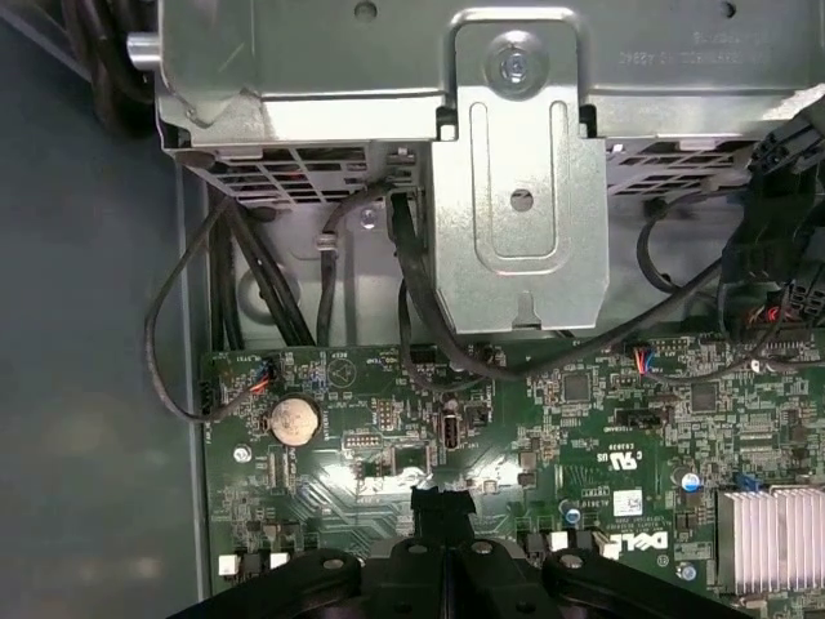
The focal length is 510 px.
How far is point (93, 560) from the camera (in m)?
0.14
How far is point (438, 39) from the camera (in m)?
0.14
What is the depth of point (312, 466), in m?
0.22
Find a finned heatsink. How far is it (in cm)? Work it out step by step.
Pixel: (771, 531)
Edge pixels: (771, 493), (771, 591)
Size in the image = 591 - 493 = 98 px
True size ≈ 4.4 cm
Depth = focal length · true size / size in the image = 510 · 4.4 / 98 = 22.9 cm
